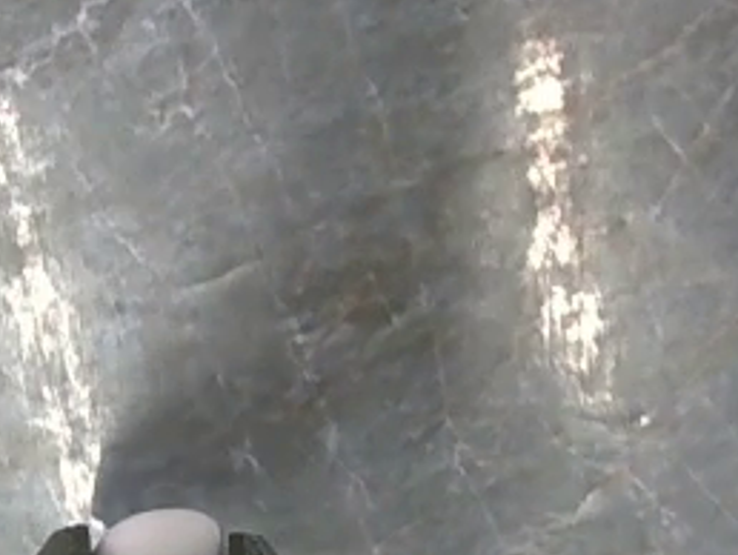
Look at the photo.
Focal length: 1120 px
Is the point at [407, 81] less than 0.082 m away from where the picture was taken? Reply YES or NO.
NO
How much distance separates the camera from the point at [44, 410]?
~14.8 cm
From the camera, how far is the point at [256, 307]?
~14.5 cm
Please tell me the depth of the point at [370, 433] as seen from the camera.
~14.9 cm
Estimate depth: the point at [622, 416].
~14.8 cm
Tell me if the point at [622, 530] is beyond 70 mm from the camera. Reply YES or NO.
YES
